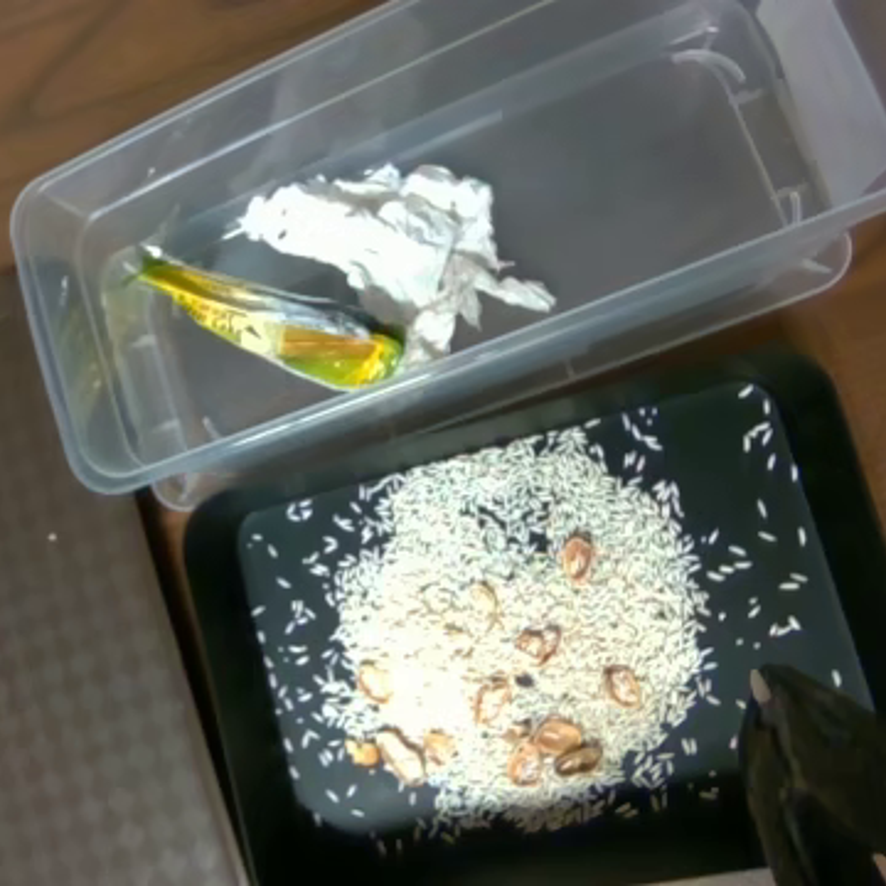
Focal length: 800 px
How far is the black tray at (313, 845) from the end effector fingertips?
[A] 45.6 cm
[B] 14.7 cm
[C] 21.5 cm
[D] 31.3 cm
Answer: [D]
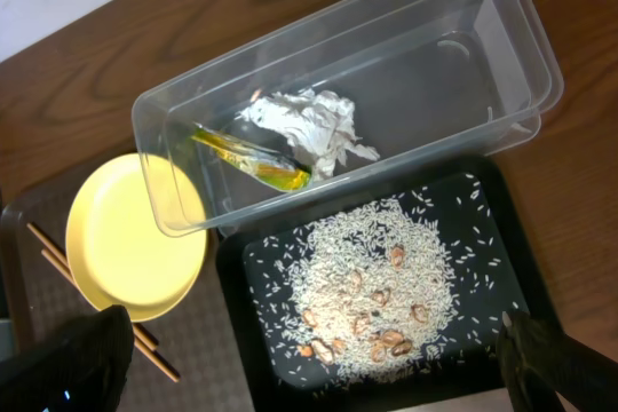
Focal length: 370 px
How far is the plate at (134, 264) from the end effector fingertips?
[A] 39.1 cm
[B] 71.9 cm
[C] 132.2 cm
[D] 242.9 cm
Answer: [A]
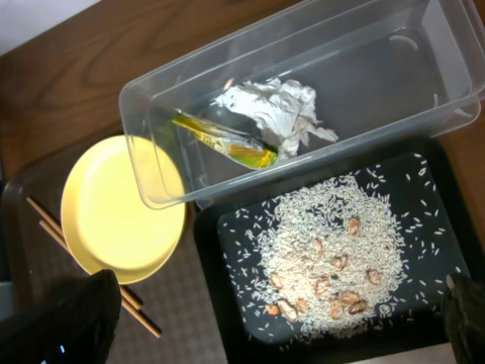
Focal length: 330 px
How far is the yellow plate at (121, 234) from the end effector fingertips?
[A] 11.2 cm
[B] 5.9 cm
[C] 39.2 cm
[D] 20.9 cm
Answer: [C]
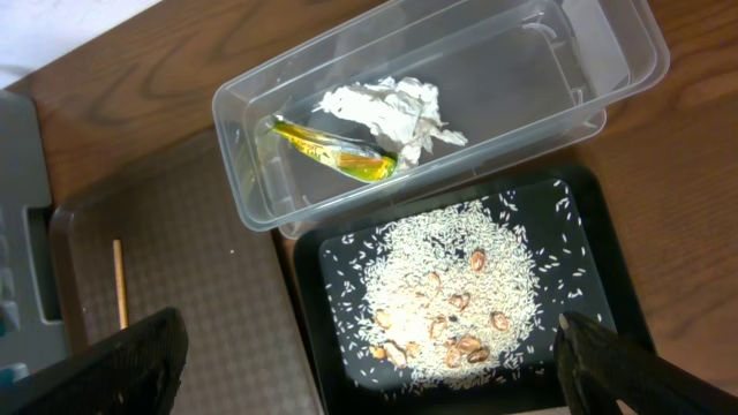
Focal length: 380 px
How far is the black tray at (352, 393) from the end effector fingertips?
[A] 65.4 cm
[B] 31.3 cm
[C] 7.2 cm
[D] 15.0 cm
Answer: [B]
